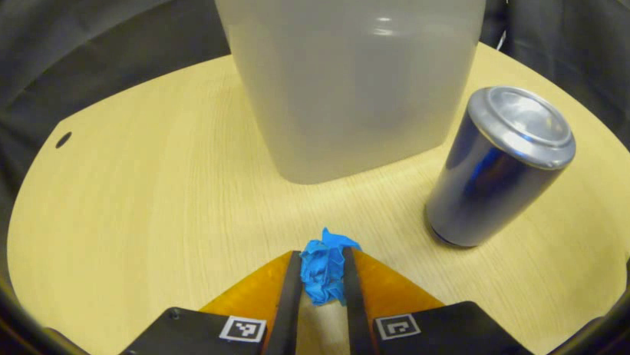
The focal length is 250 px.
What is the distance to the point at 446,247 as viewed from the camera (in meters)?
0.150

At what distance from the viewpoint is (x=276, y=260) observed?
13.1cm

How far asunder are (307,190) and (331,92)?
9.8 cm

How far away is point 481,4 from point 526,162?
0.129 m

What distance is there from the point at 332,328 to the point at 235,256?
0.288 feet

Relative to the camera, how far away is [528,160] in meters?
0.067

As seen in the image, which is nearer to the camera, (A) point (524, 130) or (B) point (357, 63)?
(A) point (524, 130)

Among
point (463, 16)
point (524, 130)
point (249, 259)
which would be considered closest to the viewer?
point (524, 130)

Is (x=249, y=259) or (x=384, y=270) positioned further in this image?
(x=249, y=259)

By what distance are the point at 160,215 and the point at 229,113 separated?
0.171m

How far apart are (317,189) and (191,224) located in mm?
112

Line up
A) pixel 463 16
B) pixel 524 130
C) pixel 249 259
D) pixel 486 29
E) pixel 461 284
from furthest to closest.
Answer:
pixel 486 29 → pixel 249 259 → pixel 461 284 → pixel 463 16 → pixel 524 130

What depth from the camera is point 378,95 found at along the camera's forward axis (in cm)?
13.6

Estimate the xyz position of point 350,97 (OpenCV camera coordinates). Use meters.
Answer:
(0.020, -0.051, 0.132)

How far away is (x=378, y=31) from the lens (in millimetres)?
99

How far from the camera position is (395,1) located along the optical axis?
8.5 cm

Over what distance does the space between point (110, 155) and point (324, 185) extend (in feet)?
1.067

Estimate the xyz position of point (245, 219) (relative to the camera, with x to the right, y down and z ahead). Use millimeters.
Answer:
(-54, 38, 186)

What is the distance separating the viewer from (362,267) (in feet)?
0.396

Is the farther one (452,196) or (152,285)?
(152,285)

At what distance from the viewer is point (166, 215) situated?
0.194m

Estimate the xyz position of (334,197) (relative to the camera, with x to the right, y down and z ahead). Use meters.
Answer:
(0.015, 0.018, 0.191)

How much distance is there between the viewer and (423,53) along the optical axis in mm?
116
